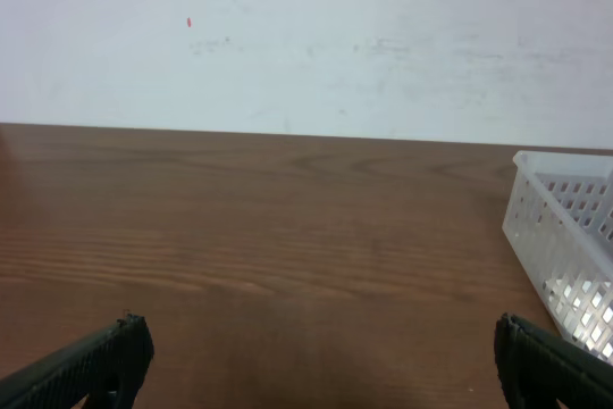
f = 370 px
<question>How far in the gripper's pointing direction does the white basket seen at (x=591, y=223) lie beyond the fingertips (inches)? Answer in JSON.</question>
<answer>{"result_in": 11.1}</answer>
<question>For alignment with the white basket, would you move the gripper left or right? Answer in JSON.</question>
<answer>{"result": "right"}</answer>
